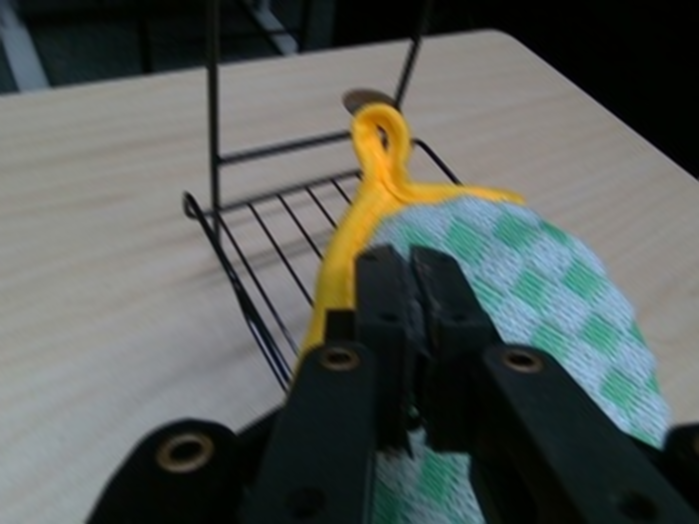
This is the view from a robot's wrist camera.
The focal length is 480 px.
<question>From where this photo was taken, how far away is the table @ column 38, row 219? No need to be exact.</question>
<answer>That's 264 mm.</answer>
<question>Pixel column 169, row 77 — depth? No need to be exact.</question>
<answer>The depth is 363 mm.</answer>
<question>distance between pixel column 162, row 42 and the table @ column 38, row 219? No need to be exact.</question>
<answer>Approximately 1352 mm.</answer>
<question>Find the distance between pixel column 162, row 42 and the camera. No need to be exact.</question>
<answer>It's about 1402 mm away.</answer>
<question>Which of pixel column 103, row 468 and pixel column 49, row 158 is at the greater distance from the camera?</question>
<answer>Pixel column 49, row 158 sits farther back.</answer>
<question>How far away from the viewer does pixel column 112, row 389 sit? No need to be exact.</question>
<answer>Its depth is about 216 mm.</answer>
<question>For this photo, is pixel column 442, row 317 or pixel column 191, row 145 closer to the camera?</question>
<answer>Pixel column 442, row 317, it seems.</answer>
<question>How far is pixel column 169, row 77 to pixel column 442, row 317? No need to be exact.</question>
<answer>They're about 354 mm apart.</answer>
